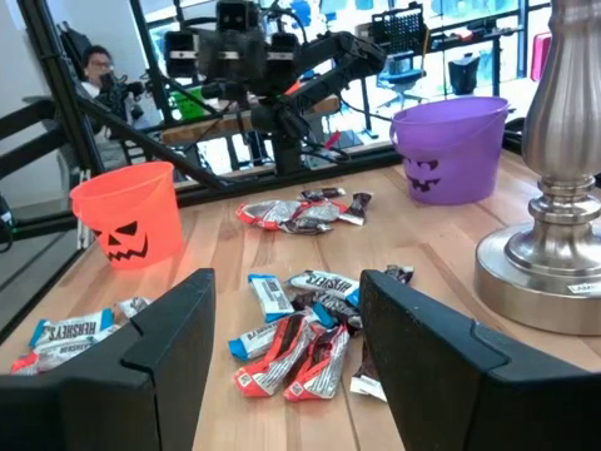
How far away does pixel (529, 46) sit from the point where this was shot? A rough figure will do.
approx. 393 cm
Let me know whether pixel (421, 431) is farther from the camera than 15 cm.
no
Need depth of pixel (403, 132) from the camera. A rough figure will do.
approx. 55 cm
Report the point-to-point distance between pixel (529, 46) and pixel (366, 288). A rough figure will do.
approx. 466 cm
